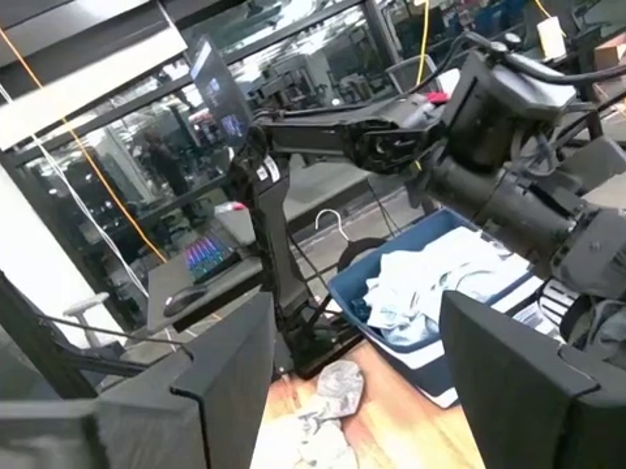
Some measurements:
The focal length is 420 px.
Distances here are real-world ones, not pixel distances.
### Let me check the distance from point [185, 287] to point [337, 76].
Just about 9.8 ft.

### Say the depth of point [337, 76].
Roughly 12.2 ft.

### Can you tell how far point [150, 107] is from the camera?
Point [150, 107] sits about 11.9 ft away.

